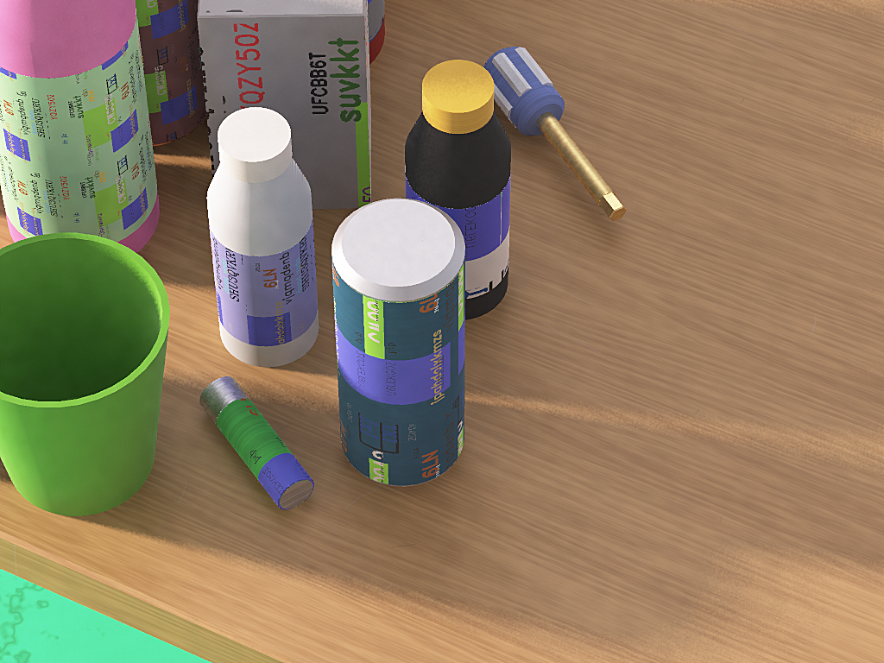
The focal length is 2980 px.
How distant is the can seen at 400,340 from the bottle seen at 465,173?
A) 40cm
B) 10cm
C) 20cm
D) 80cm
B) 10cm
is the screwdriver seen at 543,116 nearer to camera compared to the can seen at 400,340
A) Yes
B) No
B) No
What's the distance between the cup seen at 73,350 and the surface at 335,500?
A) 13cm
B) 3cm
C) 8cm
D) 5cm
A) 13cm
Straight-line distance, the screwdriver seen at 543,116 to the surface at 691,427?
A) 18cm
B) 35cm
A) 18cm
